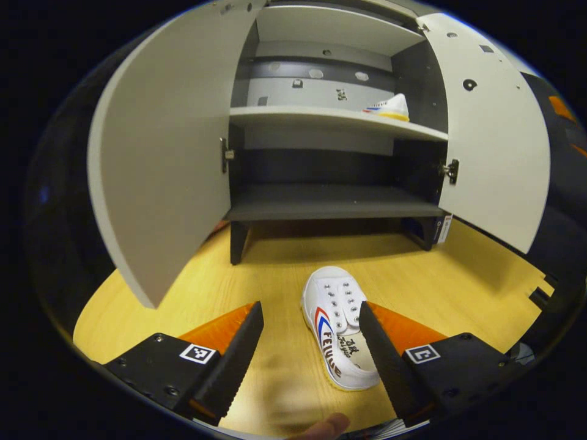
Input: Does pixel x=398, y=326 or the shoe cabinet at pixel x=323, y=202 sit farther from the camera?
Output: shoe cabinet at pixel x=323, y=202
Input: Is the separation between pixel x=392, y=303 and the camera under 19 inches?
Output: Yep
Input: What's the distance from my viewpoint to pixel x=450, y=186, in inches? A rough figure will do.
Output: 13
